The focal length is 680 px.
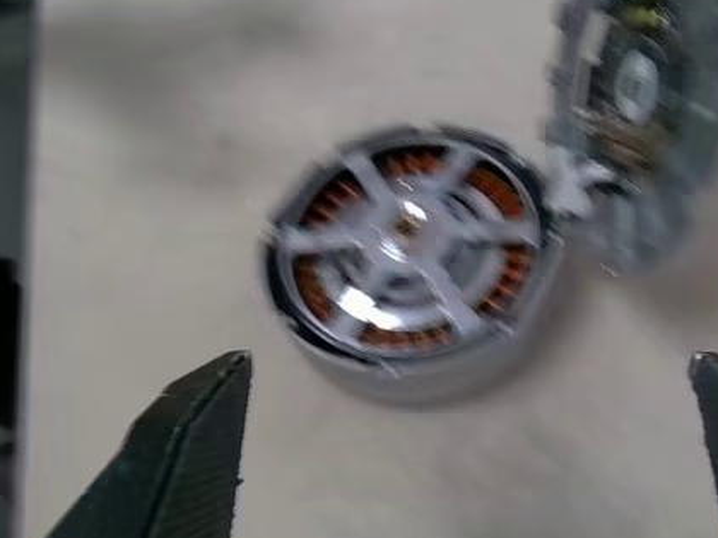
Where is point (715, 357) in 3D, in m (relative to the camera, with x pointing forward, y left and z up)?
(0.098, -0.054, -0.013)

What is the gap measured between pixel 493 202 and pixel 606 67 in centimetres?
5.6

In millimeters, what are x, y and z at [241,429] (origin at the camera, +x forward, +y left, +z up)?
(100, 17, -24)

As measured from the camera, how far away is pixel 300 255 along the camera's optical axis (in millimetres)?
235

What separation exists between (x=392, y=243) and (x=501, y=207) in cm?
3.8

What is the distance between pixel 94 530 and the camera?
0.221ft

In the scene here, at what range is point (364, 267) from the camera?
0.226 m

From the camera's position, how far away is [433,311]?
212 millimetres

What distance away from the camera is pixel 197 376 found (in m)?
0.095

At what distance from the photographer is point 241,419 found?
0.330ft

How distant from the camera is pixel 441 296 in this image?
21.2 cm

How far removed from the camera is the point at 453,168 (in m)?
0.235

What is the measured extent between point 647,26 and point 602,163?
38 millimetres

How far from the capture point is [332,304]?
223 mm

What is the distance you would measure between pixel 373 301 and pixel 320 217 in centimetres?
4.2

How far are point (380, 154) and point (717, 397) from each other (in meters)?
0.171

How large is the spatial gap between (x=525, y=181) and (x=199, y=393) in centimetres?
16.2

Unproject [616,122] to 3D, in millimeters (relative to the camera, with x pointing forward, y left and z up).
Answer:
(189, -73, 42)
